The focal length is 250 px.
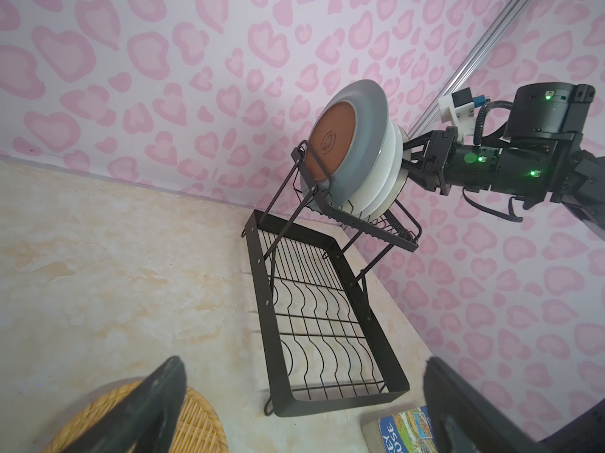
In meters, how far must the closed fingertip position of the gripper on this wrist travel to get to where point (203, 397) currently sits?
0.30

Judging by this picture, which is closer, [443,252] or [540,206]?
[540,206]

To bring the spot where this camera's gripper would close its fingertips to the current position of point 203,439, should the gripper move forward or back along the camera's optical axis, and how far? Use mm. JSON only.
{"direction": "forward", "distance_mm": 206}

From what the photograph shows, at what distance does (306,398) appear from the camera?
0.41 metres

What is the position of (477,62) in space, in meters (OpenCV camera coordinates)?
(0.551, -0.482, 0.798)

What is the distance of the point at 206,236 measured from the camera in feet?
1.86

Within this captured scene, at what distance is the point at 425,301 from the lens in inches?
33.49

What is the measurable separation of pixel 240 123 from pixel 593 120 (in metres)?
0.86

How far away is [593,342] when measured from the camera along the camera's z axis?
0.59m

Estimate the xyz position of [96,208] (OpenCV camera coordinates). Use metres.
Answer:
(-0.373, -0.031, 0.458)

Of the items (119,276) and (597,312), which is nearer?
(119,276)

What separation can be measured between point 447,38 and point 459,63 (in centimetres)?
12.0

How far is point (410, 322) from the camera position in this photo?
0.87m

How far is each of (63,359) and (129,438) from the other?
336mm

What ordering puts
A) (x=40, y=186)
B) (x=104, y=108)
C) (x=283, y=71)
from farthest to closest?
(x=283, y=71) > (x=104, y=108) > (x=40, y=186)

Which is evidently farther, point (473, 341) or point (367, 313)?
point (473, 341)

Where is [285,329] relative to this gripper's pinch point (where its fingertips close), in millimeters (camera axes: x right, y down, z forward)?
(-32, 135, 393)

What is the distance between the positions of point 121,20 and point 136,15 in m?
0.03

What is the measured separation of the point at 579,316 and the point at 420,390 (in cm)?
41.5

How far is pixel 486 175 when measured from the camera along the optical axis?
1.131ft

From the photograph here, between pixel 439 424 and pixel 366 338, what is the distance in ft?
1.80

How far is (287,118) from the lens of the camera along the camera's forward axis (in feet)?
2.19

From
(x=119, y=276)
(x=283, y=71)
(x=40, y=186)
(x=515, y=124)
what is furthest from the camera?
(x=283, y=71)

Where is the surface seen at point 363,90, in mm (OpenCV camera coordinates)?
(99, -206, 411)

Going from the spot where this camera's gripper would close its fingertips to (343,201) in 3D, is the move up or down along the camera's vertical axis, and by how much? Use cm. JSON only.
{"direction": "up", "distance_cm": 8.7}

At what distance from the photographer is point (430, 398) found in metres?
0.09

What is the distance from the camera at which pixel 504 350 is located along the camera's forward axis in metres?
0.69
